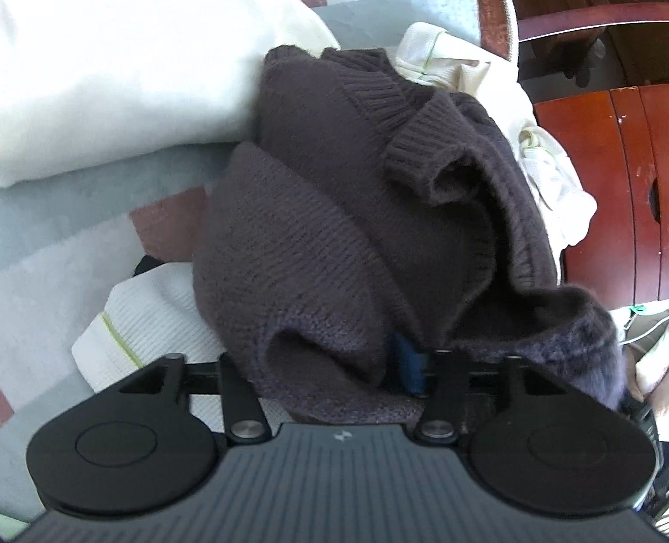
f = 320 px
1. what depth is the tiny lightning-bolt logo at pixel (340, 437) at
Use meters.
0.061 meters
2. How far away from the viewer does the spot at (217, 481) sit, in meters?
0.047 meters
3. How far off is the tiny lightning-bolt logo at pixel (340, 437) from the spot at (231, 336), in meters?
0.048 meters
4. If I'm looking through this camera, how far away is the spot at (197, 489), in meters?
0.044 meters
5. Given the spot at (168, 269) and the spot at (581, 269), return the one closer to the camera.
the spot at (168, 269)
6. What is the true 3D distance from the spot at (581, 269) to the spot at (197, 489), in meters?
0.546 meters
